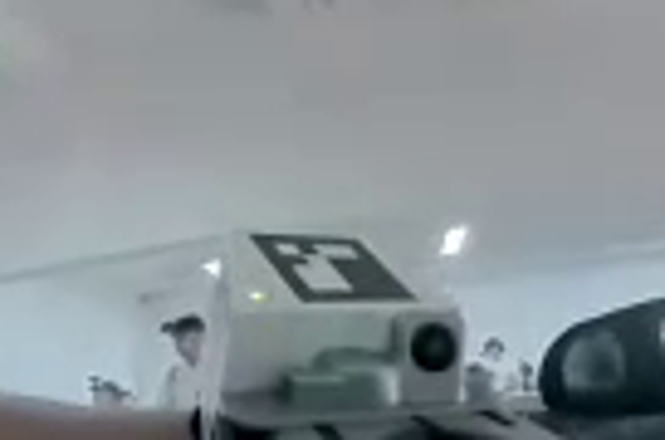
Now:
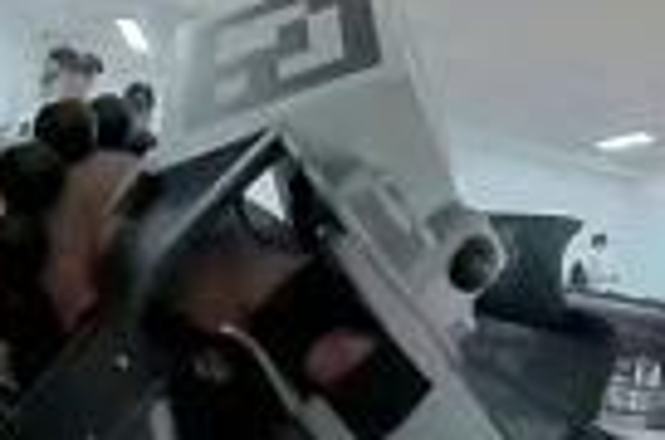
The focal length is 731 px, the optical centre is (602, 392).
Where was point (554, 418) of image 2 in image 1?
out of view
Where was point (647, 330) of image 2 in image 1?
out of view
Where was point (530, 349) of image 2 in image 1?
out of view
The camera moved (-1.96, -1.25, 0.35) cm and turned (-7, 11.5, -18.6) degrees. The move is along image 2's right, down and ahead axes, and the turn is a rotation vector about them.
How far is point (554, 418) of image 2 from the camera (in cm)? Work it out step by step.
Same point in image 1: out of view, so can't triangulate
Estimated depth ≈ 107.2 cm
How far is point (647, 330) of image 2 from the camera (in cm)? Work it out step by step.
Same point in image 1: out of view, so can't triangulate
Estimated depth ≈ 106.9 cm
